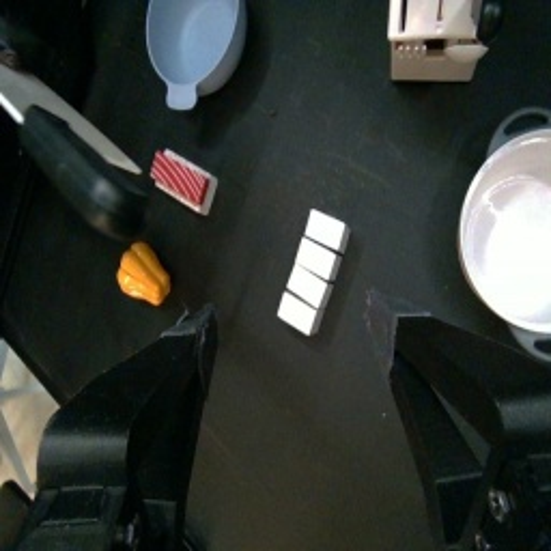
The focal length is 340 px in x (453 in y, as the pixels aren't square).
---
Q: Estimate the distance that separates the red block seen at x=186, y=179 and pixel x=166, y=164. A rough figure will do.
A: Roughly 39 millimeters
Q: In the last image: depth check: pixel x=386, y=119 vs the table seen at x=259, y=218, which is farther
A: The table seen at x=259, y=218
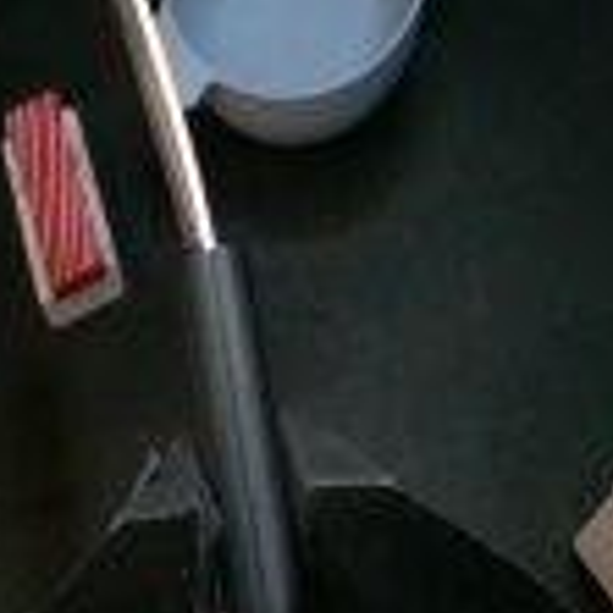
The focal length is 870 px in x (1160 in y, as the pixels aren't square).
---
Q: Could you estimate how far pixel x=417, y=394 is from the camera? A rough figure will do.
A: Roughly 427 millimeters
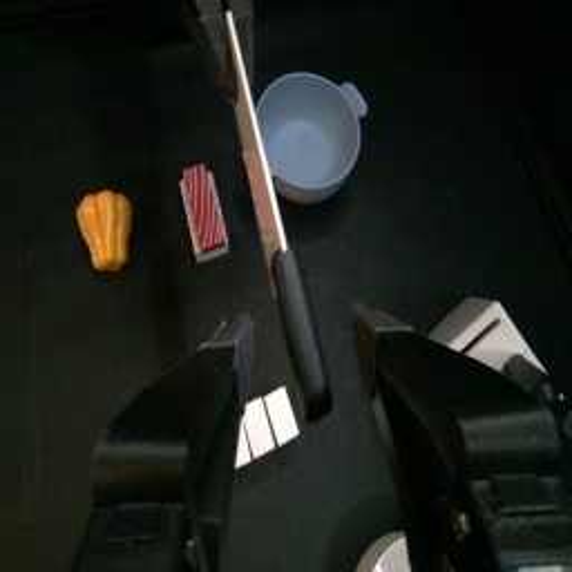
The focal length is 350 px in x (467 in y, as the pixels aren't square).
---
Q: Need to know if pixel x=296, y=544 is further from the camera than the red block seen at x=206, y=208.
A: Nope
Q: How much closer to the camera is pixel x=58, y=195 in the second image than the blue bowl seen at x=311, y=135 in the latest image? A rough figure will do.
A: 75 millimeters
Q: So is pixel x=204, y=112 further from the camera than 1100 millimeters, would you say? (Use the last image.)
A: Nope
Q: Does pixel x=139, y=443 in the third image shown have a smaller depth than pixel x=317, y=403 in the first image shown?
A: Yep
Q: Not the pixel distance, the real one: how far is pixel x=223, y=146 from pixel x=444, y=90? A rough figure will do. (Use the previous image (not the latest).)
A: Roughly 123 millimeters
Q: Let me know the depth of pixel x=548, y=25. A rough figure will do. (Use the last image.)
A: Roughly 502 millimeters
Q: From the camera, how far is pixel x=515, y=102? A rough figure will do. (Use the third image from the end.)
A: Roughly 334 millimeters
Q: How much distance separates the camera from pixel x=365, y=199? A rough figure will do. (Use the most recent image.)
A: Roughly 500 millimeters
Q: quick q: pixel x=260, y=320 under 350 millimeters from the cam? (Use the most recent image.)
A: Nope
